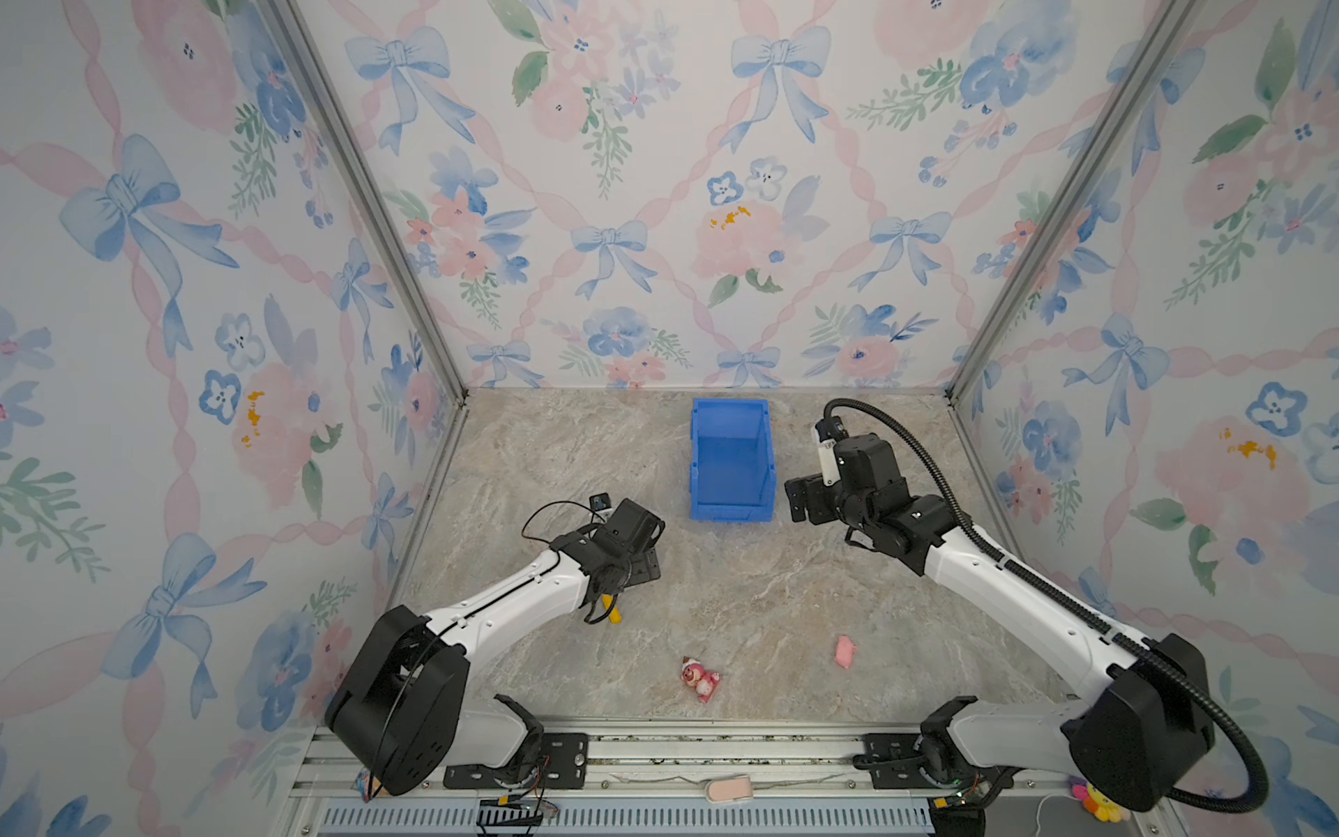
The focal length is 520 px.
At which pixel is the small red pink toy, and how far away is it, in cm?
(705, 682), 79.5 cm
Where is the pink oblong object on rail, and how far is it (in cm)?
(729, 789), 71.3 cm
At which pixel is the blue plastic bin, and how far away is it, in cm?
(722, 431), 111.2 cm
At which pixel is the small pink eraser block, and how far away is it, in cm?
(845, 650), 83.7 cm
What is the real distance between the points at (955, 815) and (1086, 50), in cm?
110.0
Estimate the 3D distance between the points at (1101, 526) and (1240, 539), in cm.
21.1
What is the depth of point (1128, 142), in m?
0.791
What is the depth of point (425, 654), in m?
0.463
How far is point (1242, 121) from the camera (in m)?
0.636
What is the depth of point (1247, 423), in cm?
61.6
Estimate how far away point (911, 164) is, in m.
0.871
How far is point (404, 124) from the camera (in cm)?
82.0
